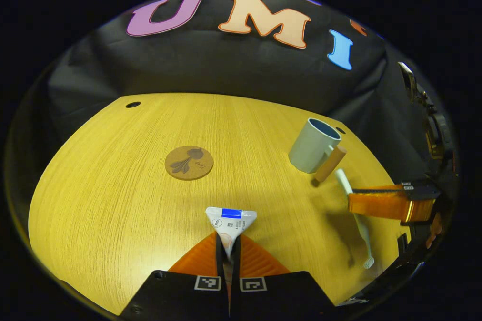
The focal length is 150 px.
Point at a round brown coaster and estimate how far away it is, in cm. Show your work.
Location: (190, 162)
Edge pixels: (165, 162), (213, 162)
Apparent span = 213 - 165 = 48 px
Real span ≈ 7.4 cm
Distance = focal length * real span / apparent span = 150 * 7.4 / 48 = 23.1 cm
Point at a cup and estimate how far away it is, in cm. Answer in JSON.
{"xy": [319, 138], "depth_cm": 20.0}
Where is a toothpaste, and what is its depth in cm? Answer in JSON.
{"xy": [230, 220], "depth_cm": 13.6}
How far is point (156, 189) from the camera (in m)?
0.184
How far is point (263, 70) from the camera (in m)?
0.447
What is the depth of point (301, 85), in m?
0.497
